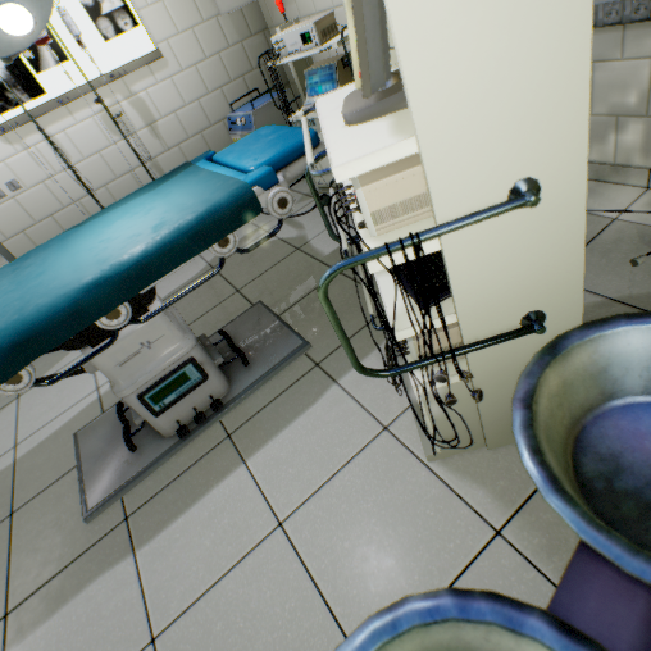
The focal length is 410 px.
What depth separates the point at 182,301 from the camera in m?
2.85

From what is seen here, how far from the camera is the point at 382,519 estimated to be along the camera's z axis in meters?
1.36

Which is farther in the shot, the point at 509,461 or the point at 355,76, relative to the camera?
the point at 509,461

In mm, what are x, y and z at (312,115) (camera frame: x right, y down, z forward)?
(-87, -1372, 2593)

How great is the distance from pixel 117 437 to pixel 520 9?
86.8 inches

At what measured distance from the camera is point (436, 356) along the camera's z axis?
38.1 inches

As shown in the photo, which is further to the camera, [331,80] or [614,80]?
[331,80]

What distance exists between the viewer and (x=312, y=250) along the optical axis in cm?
272

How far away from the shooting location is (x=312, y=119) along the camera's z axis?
8.63ft

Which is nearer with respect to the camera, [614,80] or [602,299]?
[602,299]

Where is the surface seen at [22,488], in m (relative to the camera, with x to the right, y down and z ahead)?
(-1.49, 0.79, 2.08)

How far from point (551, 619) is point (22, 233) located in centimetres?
421

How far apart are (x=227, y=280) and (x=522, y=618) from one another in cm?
264

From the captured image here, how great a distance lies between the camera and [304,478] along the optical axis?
5.13 feet

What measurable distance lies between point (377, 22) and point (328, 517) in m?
1.39

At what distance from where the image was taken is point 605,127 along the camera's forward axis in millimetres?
1965

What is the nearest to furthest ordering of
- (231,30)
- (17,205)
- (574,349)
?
(574,349) < (17,205) < (231,30)

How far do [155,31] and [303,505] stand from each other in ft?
12.5

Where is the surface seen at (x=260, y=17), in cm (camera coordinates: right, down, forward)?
(-60, -287, 364)

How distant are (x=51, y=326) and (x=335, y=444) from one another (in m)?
1.05

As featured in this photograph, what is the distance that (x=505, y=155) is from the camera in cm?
69

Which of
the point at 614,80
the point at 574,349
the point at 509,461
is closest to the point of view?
the point at 574,349

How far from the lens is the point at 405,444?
4.96 feet
